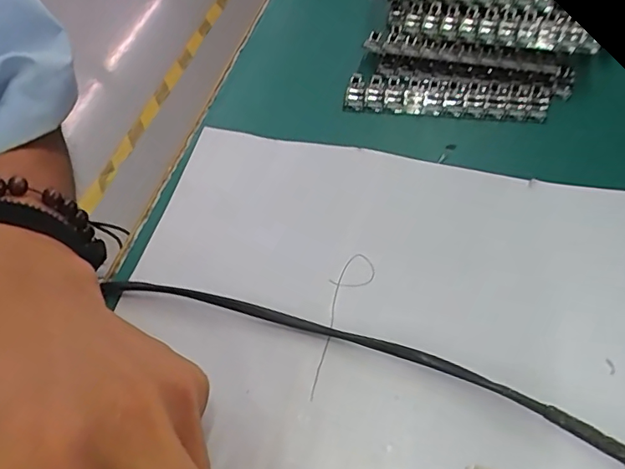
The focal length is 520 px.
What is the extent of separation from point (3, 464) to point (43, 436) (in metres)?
0.011

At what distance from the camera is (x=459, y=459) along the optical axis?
0.623 ft

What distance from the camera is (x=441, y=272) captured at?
0.305 metres

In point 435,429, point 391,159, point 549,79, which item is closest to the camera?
point 435,429

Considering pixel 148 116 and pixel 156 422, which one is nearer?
pixel 156 422

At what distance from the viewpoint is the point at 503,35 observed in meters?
0.301

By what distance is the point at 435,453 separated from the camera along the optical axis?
191 mm

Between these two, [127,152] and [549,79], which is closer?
[549,79]

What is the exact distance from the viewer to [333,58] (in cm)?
66.6

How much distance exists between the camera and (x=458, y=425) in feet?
0.636

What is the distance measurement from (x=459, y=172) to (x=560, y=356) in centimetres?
14.2

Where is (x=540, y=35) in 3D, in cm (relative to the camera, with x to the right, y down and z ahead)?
(13.1, -11.4, 29.9)

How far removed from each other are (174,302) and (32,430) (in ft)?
0.336

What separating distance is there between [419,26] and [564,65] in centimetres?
8.7

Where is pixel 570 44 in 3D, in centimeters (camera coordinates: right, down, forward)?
(14.6, -10.7, 29.5)

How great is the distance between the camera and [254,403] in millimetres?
206

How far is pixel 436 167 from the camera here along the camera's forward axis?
265 millimetres

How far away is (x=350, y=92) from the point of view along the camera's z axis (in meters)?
0.300

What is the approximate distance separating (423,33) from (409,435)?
23.1 centimetres

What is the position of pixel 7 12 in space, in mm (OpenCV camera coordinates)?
(-168, -122, 287)

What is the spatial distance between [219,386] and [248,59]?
0.783 metres

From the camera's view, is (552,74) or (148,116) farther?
(148,116)

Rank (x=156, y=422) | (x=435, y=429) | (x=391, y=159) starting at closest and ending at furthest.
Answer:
(x=156, y=422), (x=435, y=429), (x=391, y=159)
